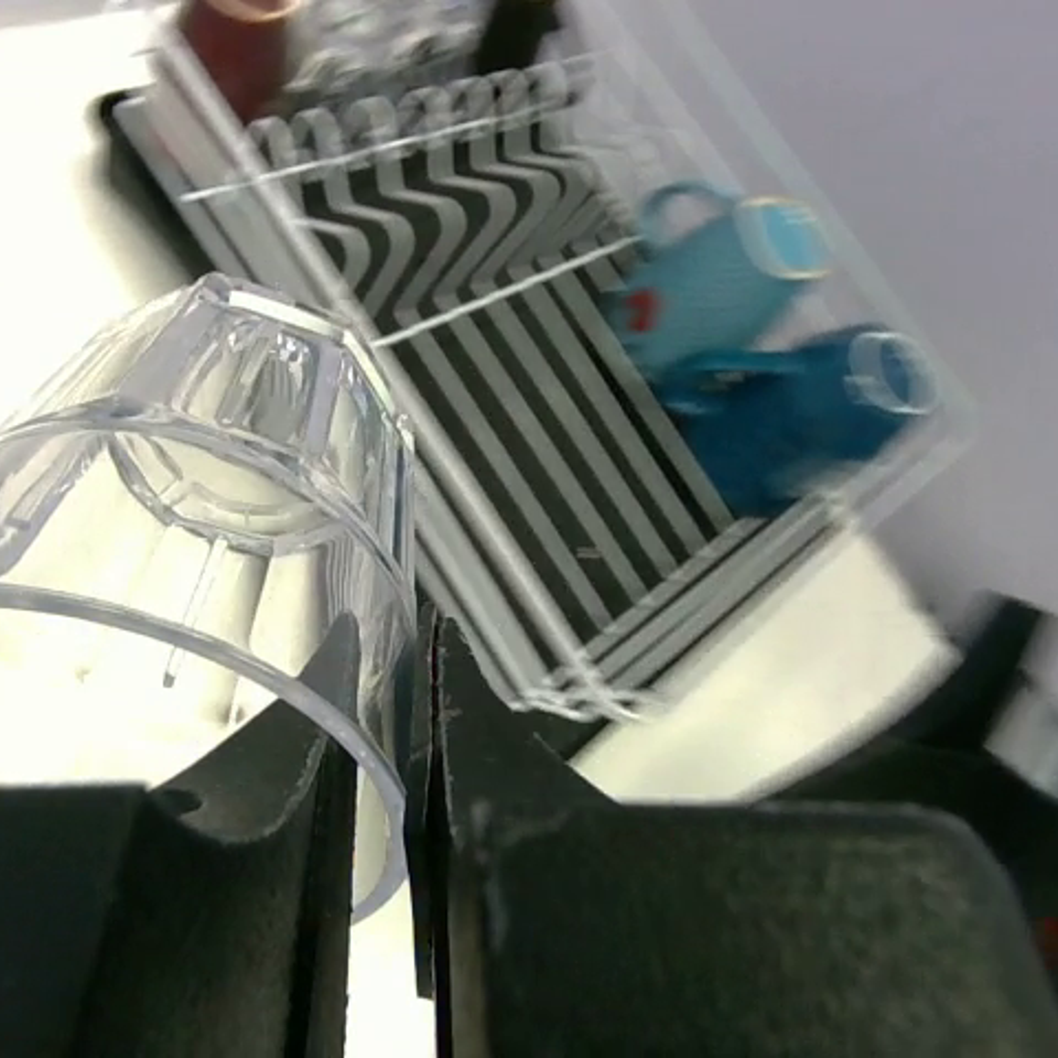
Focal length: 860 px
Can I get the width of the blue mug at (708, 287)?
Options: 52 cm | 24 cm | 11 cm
11 cm
